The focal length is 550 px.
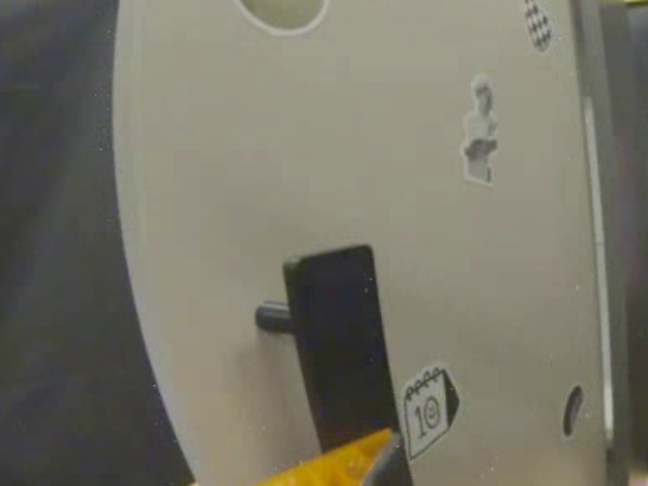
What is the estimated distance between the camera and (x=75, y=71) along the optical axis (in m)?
1.31

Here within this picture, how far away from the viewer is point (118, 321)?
4.440 ft

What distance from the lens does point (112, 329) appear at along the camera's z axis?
1345 mm

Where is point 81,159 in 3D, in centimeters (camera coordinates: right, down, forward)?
(-64.9, -23.4, 133.4)

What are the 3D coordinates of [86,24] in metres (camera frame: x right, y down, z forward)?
(-0.706, -0.648, 1.314)

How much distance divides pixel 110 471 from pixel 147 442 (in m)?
0.16

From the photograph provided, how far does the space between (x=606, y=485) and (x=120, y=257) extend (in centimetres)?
124.3

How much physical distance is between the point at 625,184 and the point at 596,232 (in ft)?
0.20

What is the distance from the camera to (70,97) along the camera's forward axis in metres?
1.31

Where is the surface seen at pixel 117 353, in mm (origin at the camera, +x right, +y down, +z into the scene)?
(-555, 312, 1345)

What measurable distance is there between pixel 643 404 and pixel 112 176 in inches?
51.71

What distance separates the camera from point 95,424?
1310 millimetres

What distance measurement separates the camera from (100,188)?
1.35 meters

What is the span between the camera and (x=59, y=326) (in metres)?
1.30

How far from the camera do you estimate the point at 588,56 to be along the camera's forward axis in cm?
38.6

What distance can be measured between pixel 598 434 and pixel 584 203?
0.24 meters

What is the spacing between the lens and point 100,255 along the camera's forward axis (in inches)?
53.03
